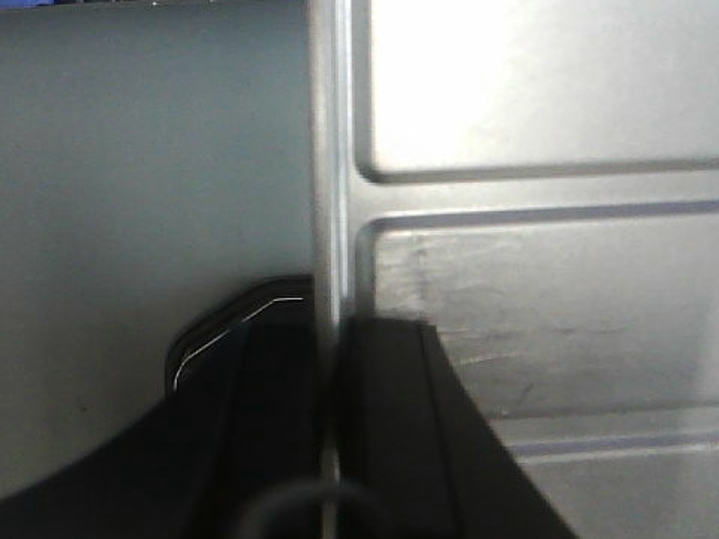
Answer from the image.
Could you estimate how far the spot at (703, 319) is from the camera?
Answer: 5.6 inches
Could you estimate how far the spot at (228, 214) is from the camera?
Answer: 36.2 inches
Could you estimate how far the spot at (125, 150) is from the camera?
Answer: 34.9 inches
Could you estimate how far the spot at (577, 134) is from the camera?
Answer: 5.1 inches
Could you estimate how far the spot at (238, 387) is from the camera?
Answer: 3.7 inches
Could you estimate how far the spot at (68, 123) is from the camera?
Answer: 34.4 inches
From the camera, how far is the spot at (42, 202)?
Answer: 35.3 inches
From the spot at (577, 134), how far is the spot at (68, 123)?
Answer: 33.7 inches
